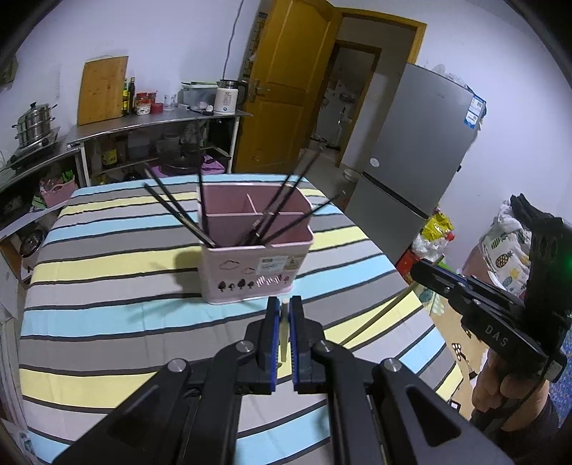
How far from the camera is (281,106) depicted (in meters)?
1.55

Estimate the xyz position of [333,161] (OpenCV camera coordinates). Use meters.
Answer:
(0.793, -1.320, 3.211)

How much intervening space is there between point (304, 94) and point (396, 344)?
201.4 centimetres

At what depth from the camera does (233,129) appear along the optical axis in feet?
4.35

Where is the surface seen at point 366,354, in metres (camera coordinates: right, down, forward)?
(0.127, 0.166, 0.291)

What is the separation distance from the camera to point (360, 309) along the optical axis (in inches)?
13.83

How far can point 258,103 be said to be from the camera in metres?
1.38

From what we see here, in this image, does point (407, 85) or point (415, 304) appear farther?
point (407, 85)

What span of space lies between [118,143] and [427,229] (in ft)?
6.81

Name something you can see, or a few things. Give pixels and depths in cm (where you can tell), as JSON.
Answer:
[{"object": "grey fridge", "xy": [411, 150], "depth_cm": 95.0}, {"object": "striped cloth", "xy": [107, 265], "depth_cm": 27.9}, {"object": "yellow door", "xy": [286, 89], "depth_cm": 145.8}, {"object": "pale wooden chopstick", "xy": [284, 333]}, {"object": "pink utensil holder", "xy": [256, 250], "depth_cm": 25.4}, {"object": "steel counter", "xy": [143, 123], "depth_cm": 84.0}]

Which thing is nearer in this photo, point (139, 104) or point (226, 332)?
point (226, 332)

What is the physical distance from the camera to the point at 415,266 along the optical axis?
16.1 cm

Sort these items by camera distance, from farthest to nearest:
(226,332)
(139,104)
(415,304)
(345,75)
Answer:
(345,75) → (139,104) → (415,304) → (226,332)

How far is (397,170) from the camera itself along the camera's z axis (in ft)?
3.46

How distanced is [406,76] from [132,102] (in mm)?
1629

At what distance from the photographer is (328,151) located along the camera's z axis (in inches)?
138.29

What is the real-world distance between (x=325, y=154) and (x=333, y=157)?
14.5cm

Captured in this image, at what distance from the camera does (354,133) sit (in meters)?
2.73
